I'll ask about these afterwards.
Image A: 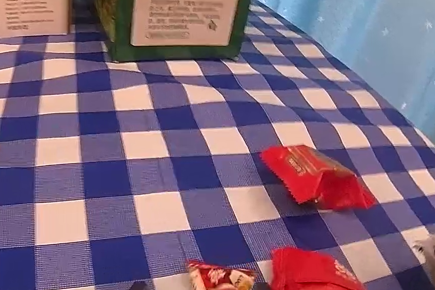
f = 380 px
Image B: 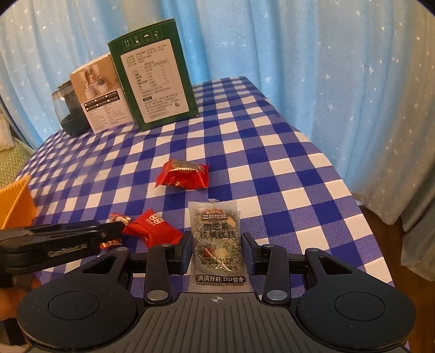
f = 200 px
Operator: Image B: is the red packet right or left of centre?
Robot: Left.
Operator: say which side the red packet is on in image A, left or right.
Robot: Right.
